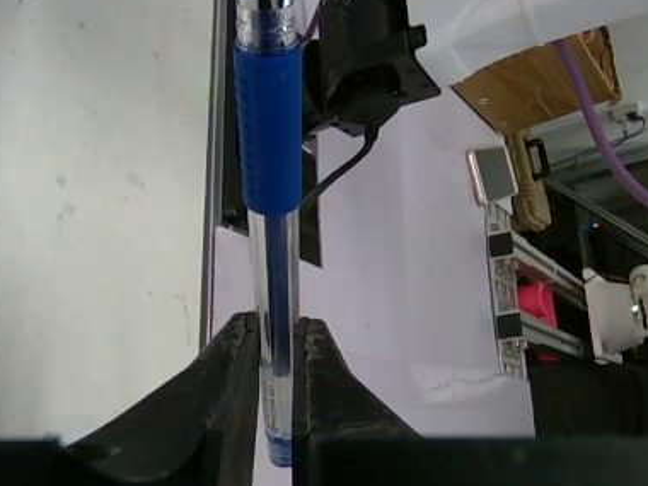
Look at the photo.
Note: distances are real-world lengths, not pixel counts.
Between the point at (580, 299) and the point at (31, 161), what's the distance? Tell me briefly.
=> Estimated: 92.2 centimetres.
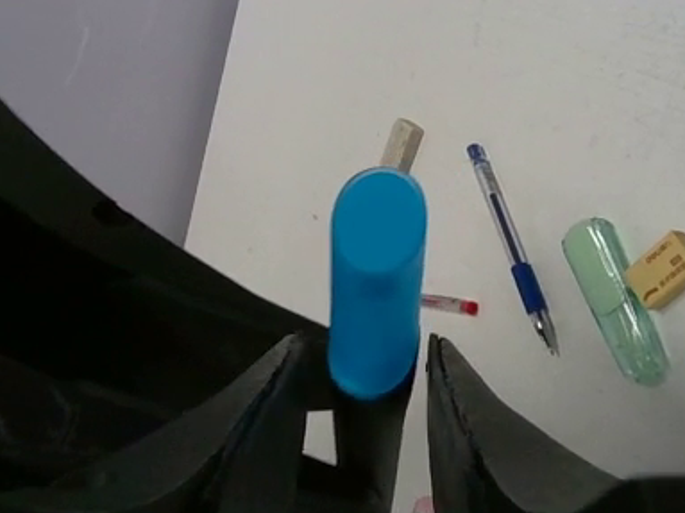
Between the point at (403, 95) and the point at (304, 481), what's the distance? Tell me briefly.
=> Estimated: 39.2 centimetres.
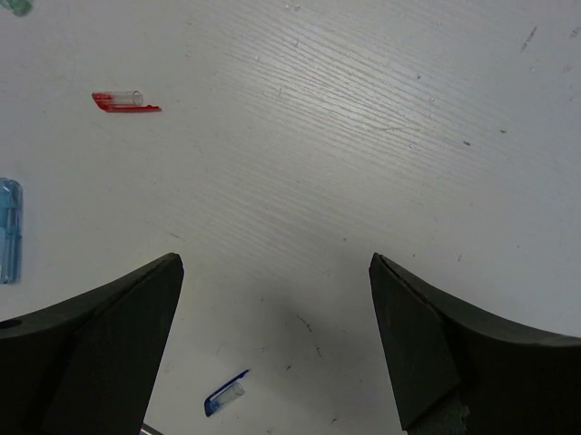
Between the point at (355, 188) and the point at (471, 364), what's the distance? Tell me briefly.
=> Estimated: 17.7 centimetres.
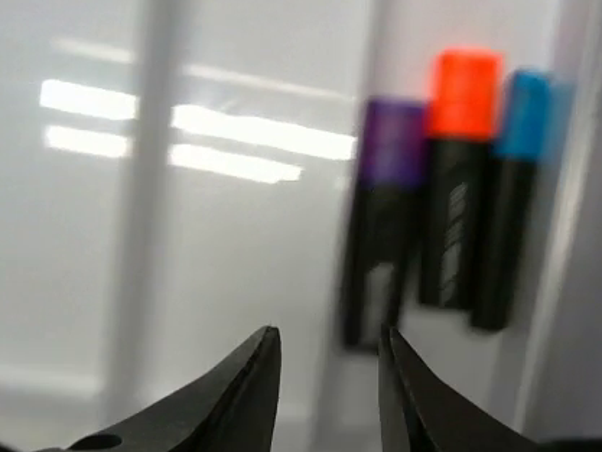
Between the point at (331, 296) and the point at (72, 420), what's the distance? Tell me briefly.
=> Estimated: 12.5 centimetres.
